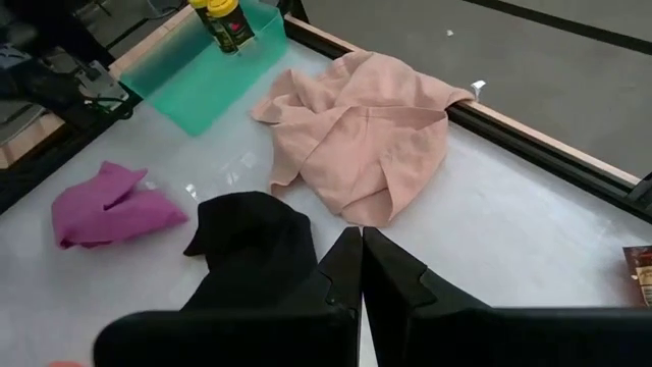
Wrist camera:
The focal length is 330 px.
The side-to-side move that centers the gripper on the black cloth at pixel (252, 239) is 4.0 inches left.
Seen from the gripper's frame, the fingertips reach the brown printed packet at pixel (635, 263) by moving 10.4 inches right, 4.6 inches down and 6.3 inches forward.
The distance between the lens and the black cloth at pixel (252, 239) is 14.8 inches.
